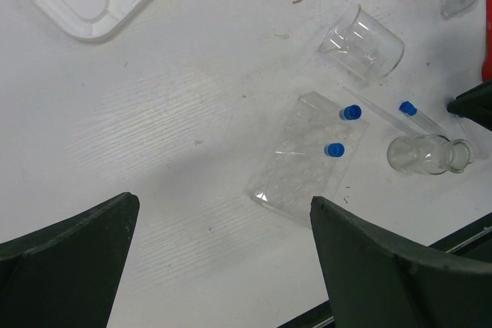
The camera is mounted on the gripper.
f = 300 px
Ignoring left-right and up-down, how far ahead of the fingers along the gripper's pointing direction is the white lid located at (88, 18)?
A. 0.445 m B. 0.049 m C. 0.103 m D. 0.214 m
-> D
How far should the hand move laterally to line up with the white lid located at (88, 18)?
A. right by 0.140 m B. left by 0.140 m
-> B
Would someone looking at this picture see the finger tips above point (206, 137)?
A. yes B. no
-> B
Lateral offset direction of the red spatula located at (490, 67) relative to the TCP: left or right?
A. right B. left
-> A
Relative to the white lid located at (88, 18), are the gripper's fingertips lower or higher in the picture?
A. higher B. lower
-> B
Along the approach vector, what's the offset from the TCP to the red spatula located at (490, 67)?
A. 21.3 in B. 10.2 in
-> B
